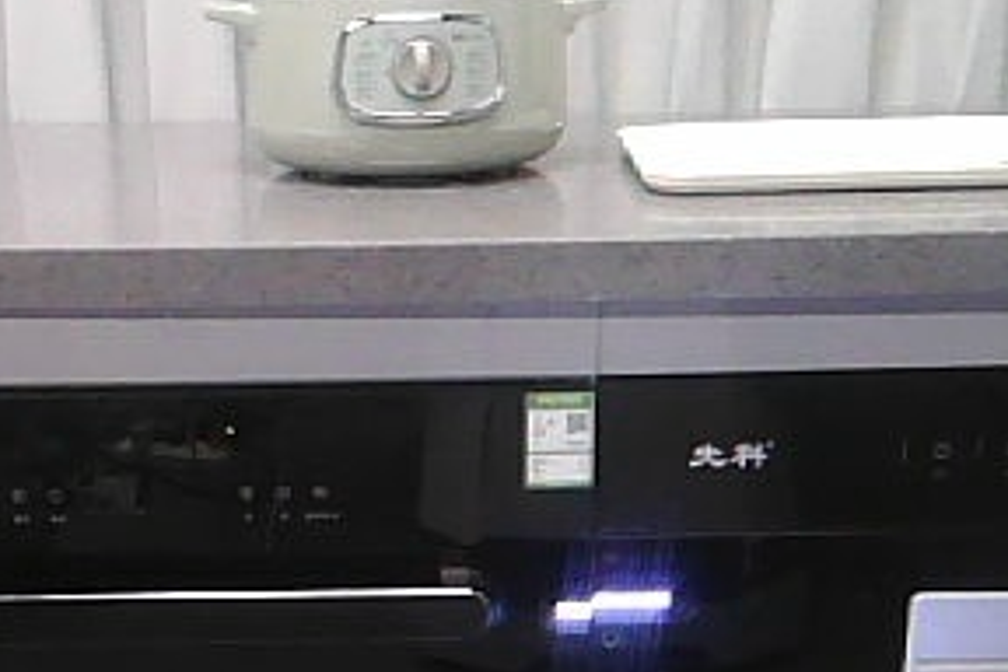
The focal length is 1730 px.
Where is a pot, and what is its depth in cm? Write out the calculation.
Location: (393, 75)
Edges: (246, 77), (565, 77)
Apparent span = 565 − 246 = 319 px
True span ≈ 23.6 cm
Depth = focal length × true span ÷ apparent span = 1730 × 23.6 ÷ 319 = 128.0 cm
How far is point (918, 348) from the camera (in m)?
1.097
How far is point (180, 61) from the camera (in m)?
1.650
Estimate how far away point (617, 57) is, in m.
1.652
